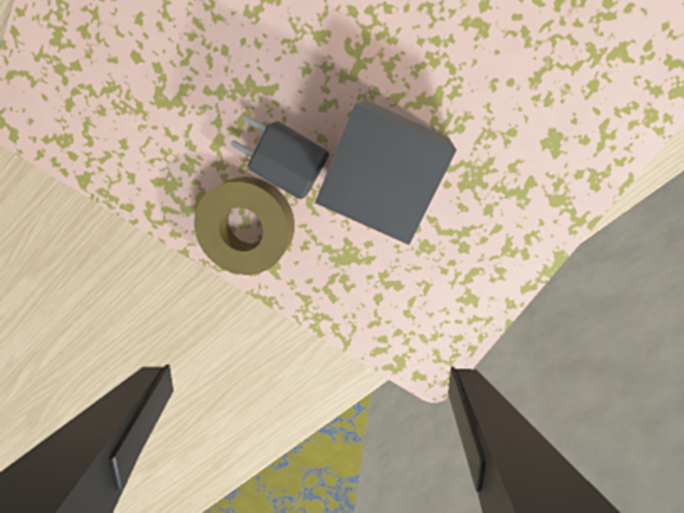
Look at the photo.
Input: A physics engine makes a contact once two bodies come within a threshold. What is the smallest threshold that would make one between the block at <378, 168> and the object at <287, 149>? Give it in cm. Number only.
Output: 0.8
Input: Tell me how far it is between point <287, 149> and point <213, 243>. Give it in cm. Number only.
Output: 8.9
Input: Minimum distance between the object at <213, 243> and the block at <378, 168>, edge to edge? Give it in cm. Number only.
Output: 3.5
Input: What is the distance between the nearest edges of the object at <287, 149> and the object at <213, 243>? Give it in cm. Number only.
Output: 0.7
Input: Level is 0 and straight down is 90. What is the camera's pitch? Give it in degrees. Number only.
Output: 68
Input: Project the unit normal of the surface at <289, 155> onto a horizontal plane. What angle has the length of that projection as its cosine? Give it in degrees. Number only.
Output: 90
